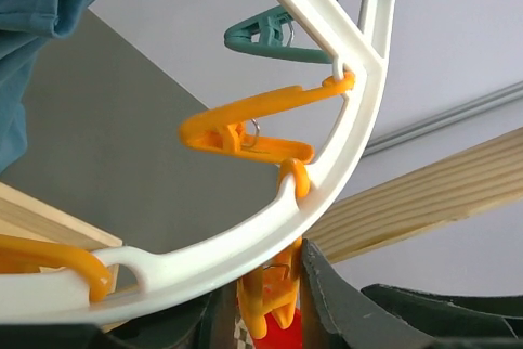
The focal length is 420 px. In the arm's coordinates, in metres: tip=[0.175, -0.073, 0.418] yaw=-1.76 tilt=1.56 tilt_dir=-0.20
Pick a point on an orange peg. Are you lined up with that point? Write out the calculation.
Orange peg: pixel (264, 306)
Going straight down, the gripper lands: left of the picture
Offset right in the picture ≈ 0.002 m
Offset up in the picture ≈ -0.019 m
Picture right, in the arm's axes = (cos(yaw), sin(yaw)) = (cos(-1.76), sin(-1.76)) = (-0.188, -0.982)
Picture up, in the arm's axes = (-sin(yaw), cos(yaw)) = (0.982, -0.188)
Move = offset right × picture right + offset up × picture up = 0.002 × (-0.188, -0.982) + (-0.019) × (0.982, -0.188) = (-0.019, 0.002) m
Goal = tip + move = (0.175, -0.073) + (-0.019, 0.002) = (0.156, -0.071) m
Distance to move = √((-0.019)² + 0.002²) = 0.019 m
Lined up (within 0.02 m)? 0.019 < 0.02, so yes
